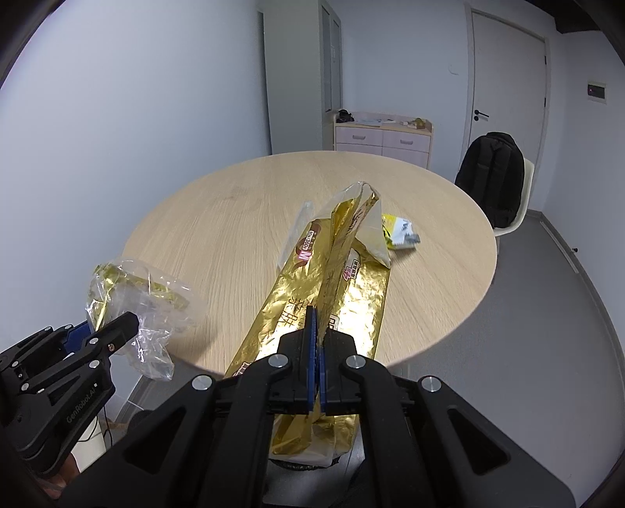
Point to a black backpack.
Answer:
(492, 176)

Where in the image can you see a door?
(508, 78)

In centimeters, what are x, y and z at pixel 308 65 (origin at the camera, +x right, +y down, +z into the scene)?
(-6.1, -116.7, 114.6)

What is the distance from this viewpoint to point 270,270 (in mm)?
317

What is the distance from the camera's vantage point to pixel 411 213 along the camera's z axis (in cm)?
42.8

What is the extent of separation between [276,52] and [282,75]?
0.178 m

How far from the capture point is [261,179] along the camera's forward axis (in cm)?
60.9

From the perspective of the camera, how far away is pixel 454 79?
149.7 cm

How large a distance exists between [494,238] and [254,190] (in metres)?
0.533

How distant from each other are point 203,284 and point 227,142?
1.170 meters

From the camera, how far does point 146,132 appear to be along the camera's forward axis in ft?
2.169

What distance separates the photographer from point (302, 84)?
123.9 cm

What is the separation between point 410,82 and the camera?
5.447 feet

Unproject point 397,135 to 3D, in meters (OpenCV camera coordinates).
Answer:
(0.606, -0.910, 1.619)

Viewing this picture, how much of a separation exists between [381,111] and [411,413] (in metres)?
2.369

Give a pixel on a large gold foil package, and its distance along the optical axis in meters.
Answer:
(332, 297), 0.131 meters

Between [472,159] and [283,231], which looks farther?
[472,159]

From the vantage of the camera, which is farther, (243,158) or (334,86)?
(334,86)

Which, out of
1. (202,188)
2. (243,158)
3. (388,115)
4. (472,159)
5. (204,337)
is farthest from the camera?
(388,115)

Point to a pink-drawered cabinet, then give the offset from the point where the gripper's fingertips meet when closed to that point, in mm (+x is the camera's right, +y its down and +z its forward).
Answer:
(383, 141), offset (503, -916, 1550)

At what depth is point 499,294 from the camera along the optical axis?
1.150 meters
